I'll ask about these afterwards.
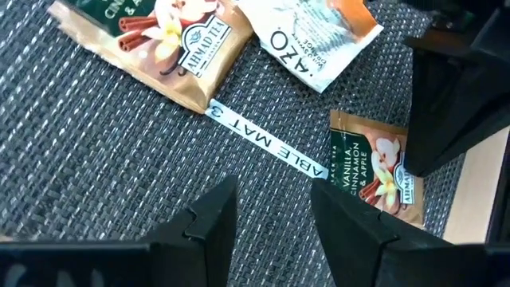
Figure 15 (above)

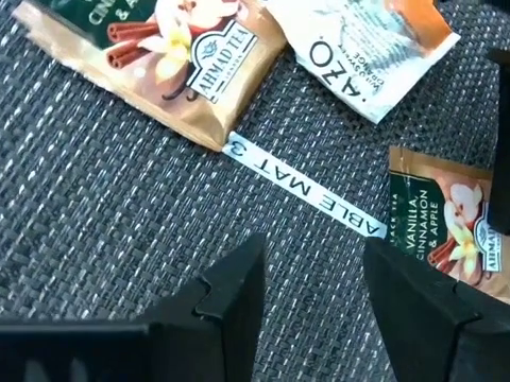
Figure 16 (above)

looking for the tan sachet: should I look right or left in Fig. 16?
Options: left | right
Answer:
right
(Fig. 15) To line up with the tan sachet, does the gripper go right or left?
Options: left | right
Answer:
right
